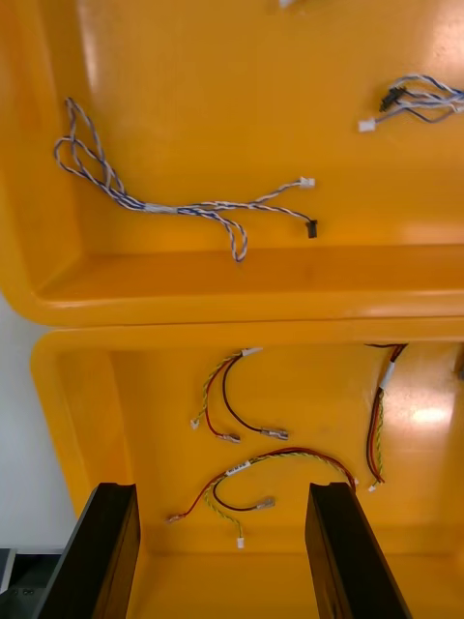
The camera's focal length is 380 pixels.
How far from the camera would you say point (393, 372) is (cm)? 28.2 centimeters.
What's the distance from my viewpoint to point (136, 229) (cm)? 24.3 centimeters.
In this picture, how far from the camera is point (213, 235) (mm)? 243 millimeters.
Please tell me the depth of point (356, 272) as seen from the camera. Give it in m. 0.212 meters.
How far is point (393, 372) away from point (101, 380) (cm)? 21.3 centimeters.
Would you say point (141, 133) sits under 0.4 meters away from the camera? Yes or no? Yes.
